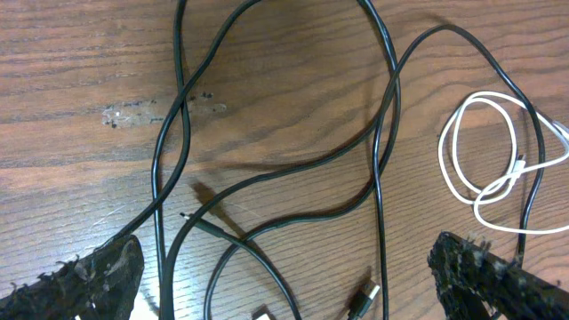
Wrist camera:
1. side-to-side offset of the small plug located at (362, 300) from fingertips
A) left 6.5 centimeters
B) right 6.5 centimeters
B)
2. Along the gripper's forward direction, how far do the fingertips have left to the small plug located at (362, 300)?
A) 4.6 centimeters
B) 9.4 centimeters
B)
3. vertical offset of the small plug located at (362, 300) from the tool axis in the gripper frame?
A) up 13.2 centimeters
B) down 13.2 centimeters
B)
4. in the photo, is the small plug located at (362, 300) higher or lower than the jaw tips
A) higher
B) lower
B)
